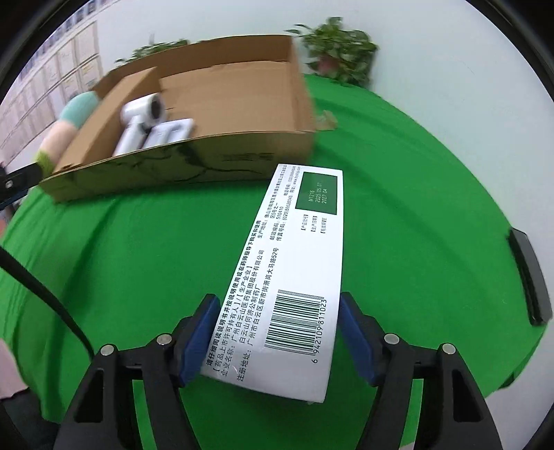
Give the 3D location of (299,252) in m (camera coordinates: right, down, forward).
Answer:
(0.013, 0.007, 0.120)

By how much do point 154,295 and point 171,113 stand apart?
0.949 ft

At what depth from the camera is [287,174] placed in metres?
0.16

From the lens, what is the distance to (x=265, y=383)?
0.257 ft

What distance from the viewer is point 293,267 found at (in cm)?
11.5

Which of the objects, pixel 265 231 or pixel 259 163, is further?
pixel 259 163

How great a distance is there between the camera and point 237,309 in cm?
10.1

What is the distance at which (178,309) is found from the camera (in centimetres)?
14.2

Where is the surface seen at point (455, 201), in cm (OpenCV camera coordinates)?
(26.3, -5.6, 22.7)

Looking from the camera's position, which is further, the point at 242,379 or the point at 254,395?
the point at 254,395

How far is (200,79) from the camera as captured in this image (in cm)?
31.4

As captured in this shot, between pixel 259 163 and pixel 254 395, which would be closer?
pixel 254 395

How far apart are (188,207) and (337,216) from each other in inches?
5.78

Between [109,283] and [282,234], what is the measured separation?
0.16m

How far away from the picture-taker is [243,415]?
0.315 ft

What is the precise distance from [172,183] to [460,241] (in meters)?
0.33

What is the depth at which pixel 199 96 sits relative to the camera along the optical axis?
28.8 cm
